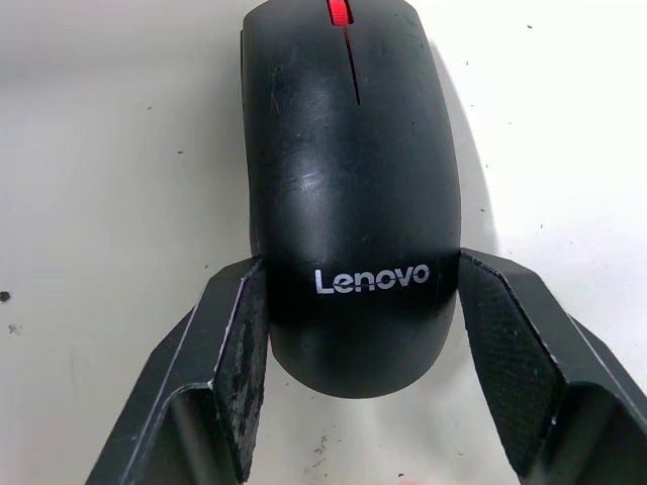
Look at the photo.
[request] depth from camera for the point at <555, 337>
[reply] 61 millimetres.
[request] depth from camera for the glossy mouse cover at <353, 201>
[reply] 87 millimetres.
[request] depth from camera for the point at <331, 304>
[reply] 86 millimetres.
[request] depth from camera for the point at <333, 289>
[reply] 85 millimetres.
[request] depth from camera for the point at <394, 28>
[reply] 103 millimetres.
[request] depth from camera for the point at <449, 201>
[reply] 98 millimetres.
